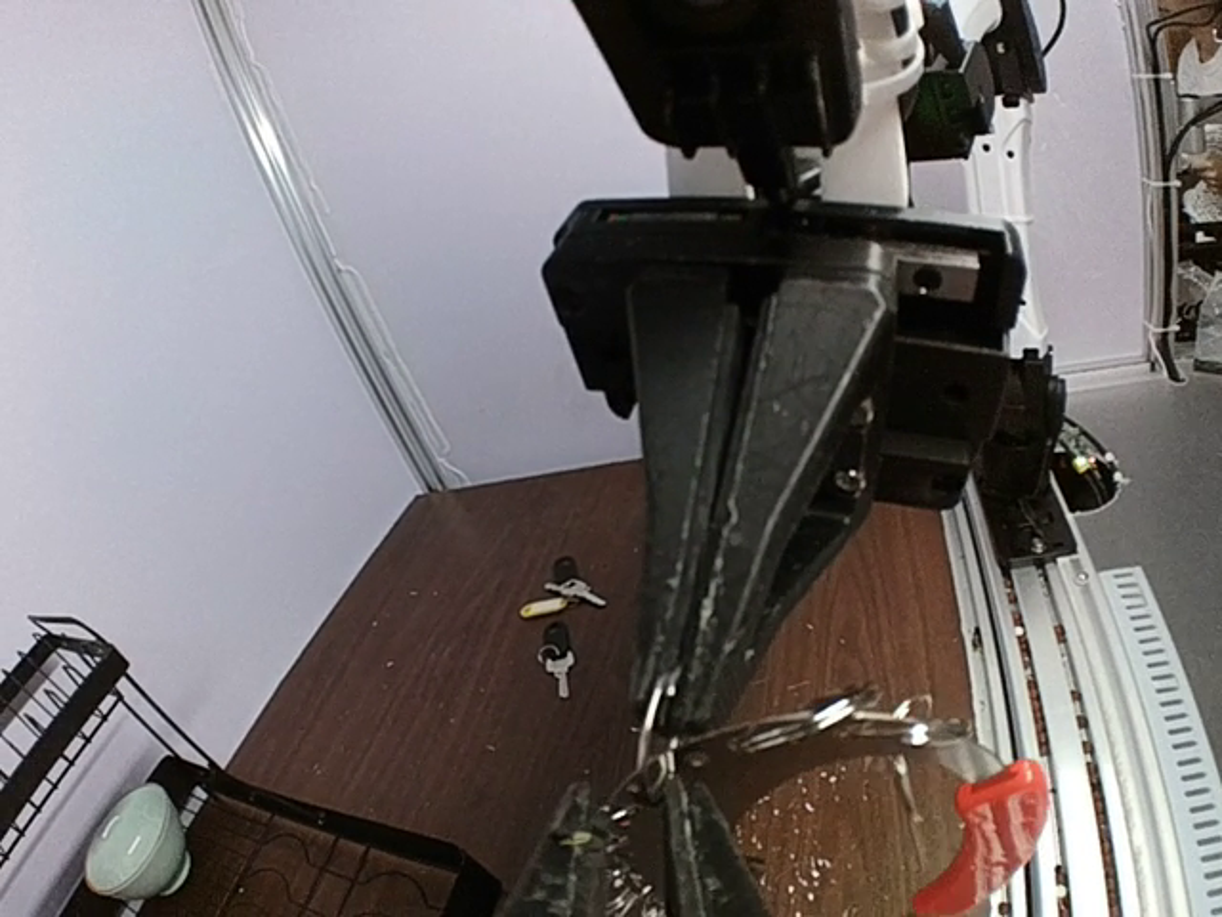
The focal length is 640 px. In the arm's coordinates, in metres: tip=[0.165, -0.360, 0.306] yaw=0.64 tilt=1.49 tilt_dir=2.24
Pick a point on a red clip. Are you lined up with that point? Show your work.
Red clip: at (1003, 810)
Going straight down, the gripper lands: below the image
Gap right in the image ≈ 0.062 m
Gap up in the image ≈ -0.002 m
Image right, in the arm's axes = (cos(yaw), sin(yaw)) = (cos(0.64), sin(0.64)) = (0.802, 0.597)
Image up, in the arm's axes = (-sin(yaw), cos(yaw)) = (-0.597, 0.802)
Move = gap right × image right + gap up × image up = 0.062 × (0.802, 0.597) + (-0.002) × (-0.597, 0.802) = (0.051, 0.035) m
New position = tip + move = (0.165, -0.360) + (0.051, 0.035) = (0.216, -0.325) m
Distance to move = √(0.051² + 0.035²) = 0.062 m
Lined up (within 0.02 m)? 0.062 ≥ 0.02, so no
